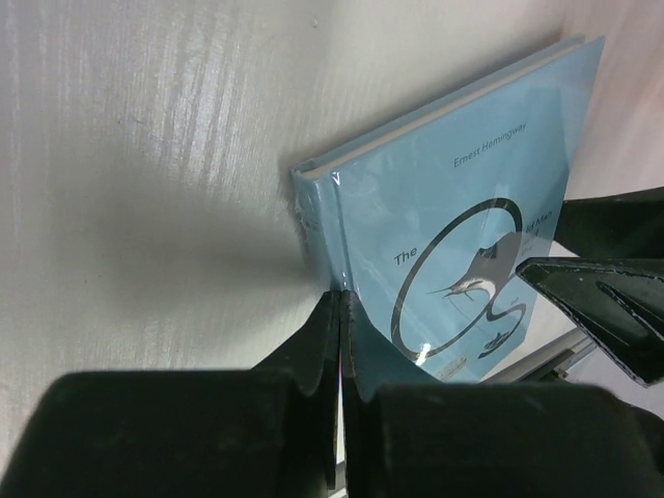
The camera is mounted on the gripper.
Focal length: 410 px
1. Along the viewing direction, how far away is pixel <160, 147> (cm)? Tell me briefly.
The camera is 9.3 cm from pixel <160, 147>.
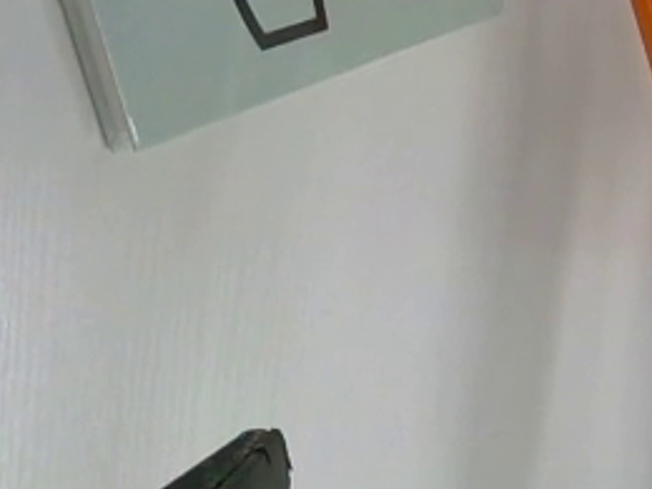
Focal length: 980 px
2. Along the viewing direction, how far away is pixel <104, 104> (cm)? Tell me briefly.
The camera is 35.7 cm from pixel <104, 104>.
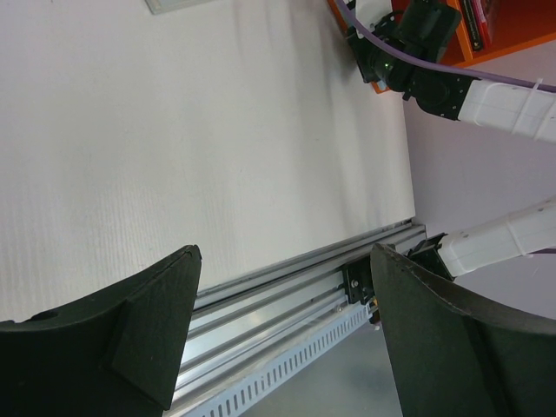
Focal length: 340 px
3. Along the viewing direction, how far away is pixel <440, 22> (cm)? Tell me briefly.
The camera is 44.4 cm from pixel <440, 22>.
